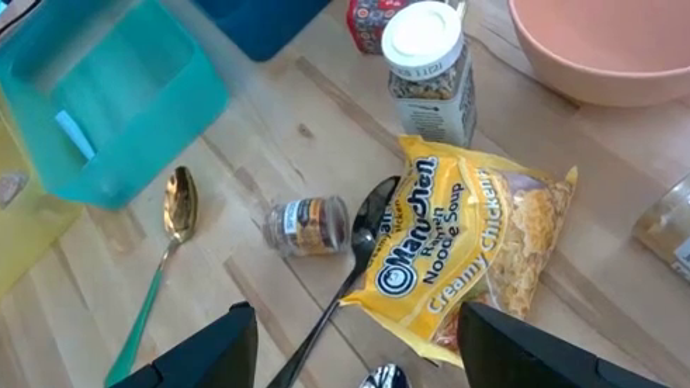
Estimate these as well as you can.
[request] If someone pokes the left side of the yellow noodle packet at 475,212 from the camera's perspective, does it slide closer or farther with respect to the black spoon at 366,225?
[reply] farther
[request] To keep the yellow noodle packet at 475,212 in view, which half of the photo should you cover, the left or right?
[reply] left
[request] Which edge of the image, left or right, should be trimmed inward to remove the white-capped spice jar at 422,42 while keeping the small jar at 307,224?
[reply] right
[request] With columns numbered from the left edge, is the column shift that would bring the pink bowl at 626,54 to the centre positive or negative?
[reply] negative
